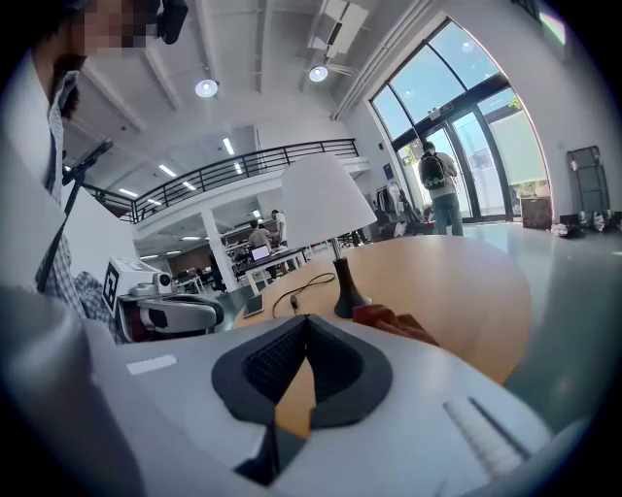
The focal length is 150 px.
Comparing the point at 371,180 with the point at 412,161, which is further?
the point at 371,180

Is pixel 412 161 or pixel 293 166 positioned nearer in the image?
pixel 293 166

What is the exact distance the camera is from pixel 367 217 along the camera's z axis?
0.247m

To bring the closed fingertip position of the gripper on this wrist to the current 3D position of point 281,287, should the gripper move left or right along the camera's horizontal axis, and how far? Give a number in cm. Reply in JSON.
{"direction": "left", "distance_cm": 12.1}

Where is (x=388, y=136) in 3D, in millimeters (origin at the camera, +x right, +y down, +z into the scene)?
(2258, -3076, 3298)

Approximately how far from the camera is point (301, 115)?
158.93 inches

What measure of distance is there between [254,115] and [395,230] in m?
5.485

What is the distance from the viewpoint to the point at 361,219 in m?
0.239

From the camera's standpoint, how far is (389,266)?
499mm

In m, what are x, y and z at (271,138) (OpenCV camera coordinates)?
(-1.178, -3.402, 4.014)

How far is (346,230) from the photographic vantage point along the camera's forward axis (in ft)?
0.757

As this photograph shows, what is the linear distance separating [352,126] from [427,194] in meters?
3.287

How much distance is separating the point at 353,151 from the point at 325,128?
1271 mm

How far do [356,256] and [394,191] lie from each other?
3548 mm

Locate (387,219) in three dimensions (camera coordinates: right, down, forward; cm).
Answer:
(227.6, -71.9, 391.9)

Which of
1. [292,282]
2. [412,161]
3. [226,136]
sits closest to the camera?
[292,282]

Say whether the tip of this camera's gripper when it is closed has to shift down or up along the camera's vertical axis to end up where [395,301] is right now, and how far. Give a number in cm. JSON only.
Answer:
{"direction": "down", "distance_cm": 7.9}

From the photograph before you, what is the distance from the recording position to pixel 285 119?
13.109 feet

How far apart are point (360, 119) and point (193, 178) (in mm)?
5335

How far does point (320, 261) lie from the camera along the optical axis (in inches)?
37.11

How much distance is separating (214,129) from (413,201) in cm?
649.4

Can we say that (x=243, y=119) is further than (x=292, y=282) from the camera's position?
Yes

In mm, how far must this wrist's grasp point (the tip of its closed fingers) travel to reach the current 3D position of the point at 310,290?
444

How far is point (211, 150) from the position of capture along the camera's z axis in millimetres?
4455

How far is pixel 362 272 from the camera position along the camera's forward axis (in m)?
0.534

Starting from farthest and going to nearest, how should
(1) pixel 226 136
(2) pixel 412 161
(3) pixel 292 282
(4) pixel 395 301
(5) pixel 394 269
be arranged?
1. (1) pixel 226 136
2. (2) pixel 412 161
3. (3) pixel 292 282
4. (5) pixel 394 269
5. (4) pixel 395 301

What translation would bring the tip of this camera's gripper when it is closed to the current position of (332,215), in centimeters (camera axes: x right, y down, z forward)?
(4.7, -10.2, 13.0)
